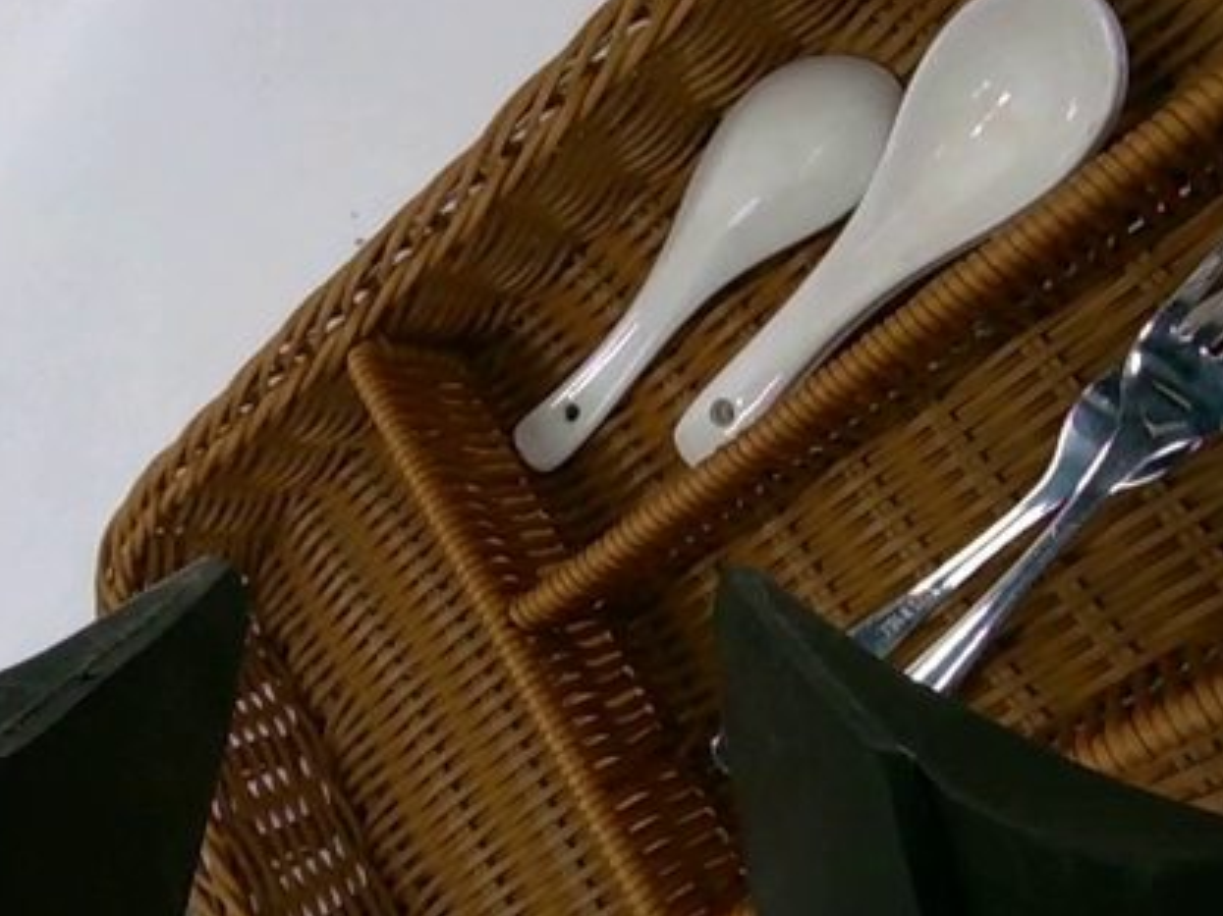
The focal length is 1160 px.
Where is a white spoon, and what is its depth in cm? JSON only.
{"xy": [791, 157], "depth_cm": 27.7}
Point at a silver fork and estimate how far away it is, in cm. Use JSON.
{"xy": [1195, 378], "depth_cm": 23.7}
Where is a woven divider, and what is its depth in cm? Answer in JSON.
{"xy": [475, 914], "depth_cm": 33.6}
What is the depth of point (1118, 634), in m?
0.253
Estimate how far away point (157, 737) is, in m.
0.114
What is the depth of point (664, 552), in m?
0.283
